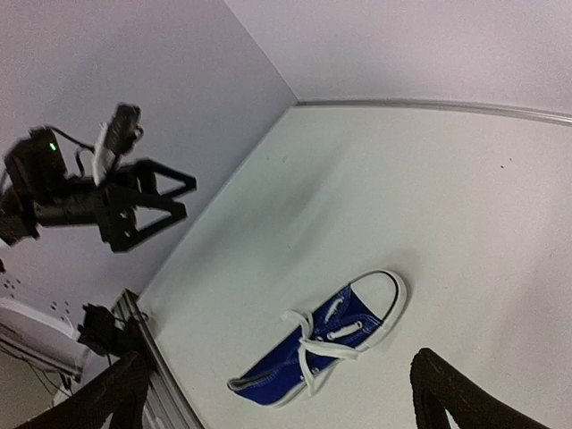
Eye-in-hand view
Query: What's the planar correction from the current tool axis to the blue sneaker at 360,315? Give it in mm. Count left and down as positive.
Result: -93, 166
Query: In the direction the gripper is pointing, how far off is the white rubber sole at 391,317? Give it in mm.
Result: 187
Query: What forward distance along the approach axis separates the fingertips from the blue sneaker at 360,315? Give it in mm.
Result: 189
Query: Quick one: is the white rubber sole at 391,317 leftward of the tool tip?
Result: No.
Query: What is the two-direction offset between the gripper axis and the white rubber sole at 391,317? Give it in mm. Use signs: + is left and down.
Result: -133, 172
